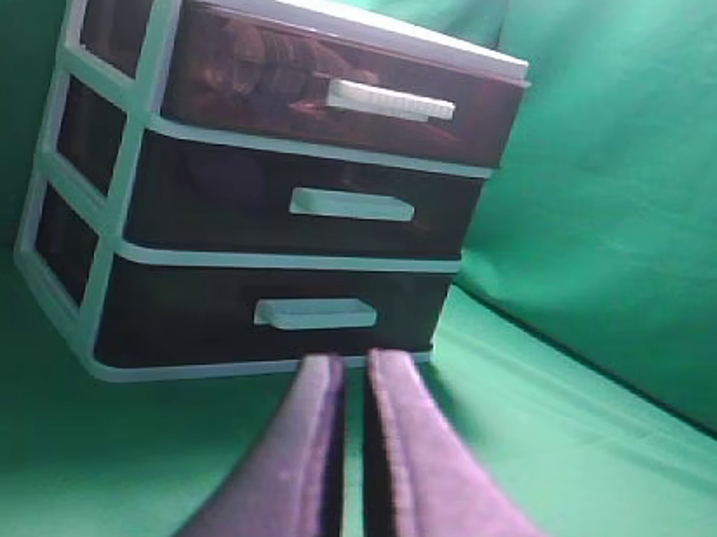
Has the spot at pixel column 288, row 525 got more than 20 centimetres of space between it and the camera? Return JSON.
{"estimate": false}
Measure how far the white bar handle @ column 392, row 101 and the spot at pixel column 49, row 6 are from each other. In cm, please. Return JSON.
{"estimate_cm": 31.2}
how far between the spot at pixel column 288, row 525 and the spot at pixel column 301, row 313
In cm, please. Return JSON.
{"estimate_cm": 59.4}
How far do you reckon the spot at pixel column 225, row 252 is from the spot at pixel column 207, row 259? In cm, please. Return JSON.
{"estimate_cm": 1.5}
How far is the white bar handle @ column 392, row 101 from me, looking through this camera? In cm, please. Return JSON.
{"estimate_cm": 63.0}
